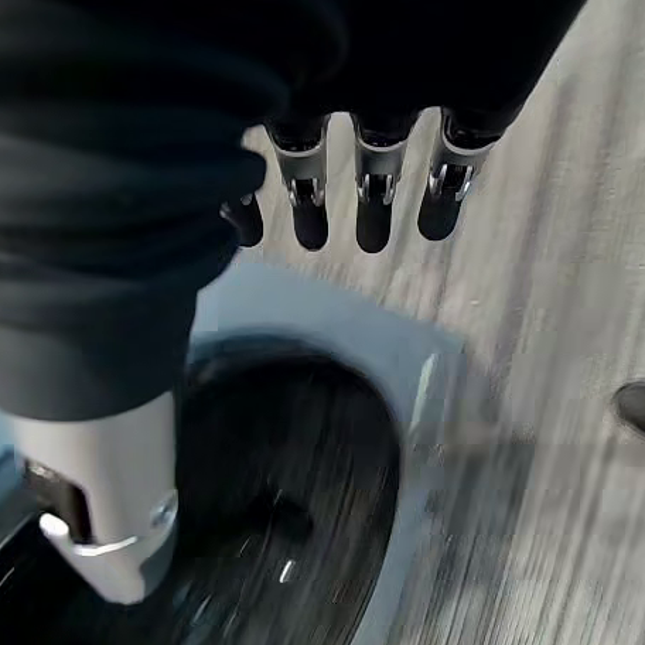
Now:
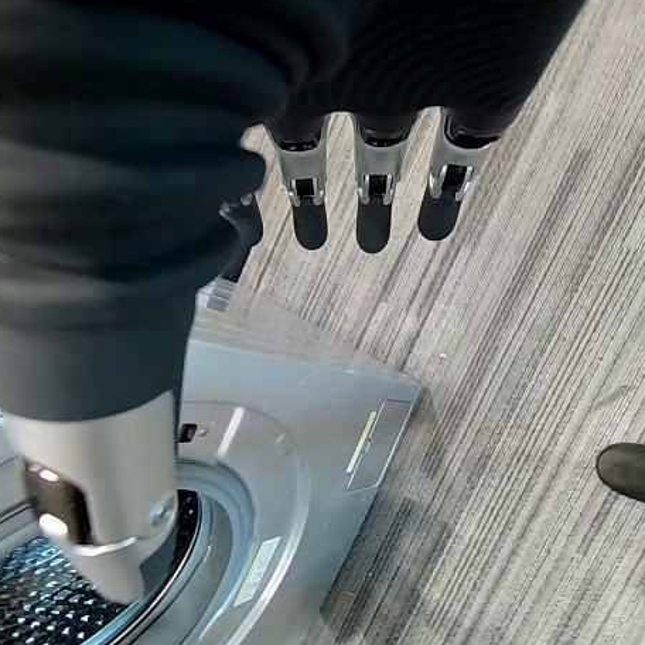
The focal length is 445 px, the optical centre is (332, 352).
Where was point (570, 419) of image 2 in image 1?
[626, 331]
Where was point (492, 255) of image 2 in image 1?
[504, 196]
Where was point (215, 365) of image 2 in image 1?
[304, 285]
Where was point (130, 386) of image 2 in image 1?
on the gripper
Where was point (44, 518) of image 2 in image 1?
on the gripper
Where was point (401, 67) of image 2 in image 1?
on the gripper
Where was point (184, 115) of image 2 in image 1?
on the gripper
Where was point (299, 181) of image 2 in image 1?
on the gripper
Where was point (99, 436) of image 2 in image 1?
on the gripper
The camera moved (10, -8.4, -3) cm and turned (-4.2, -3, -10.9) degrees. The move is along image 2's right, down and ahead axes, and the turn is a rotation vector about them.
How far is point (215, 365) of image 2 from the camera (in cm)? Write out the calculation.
Same point in image 1: (304, 285)
Lens distortion: small
With the camera's turn undone = (304, 285) rotated by (4.2, 3, 10.9) degrees = (343, 250)
Disparity in x = 343 − 215 = 128 px
Pixels from centre = 343 − 332 = 11 px
Depth = (focal length × move right − pixels from centre × move ahead) / disparity = (445 × 10 − 11 × (-3)) / 128 = (4450 − (-33)) / 128 = 4483 / 128 = 35.0 cm
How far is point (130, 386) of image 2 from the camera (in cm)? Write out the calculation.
Same point in image 1: it moves with the camera, so can't triangulate
Estimated depth ≈ 6.5 cm
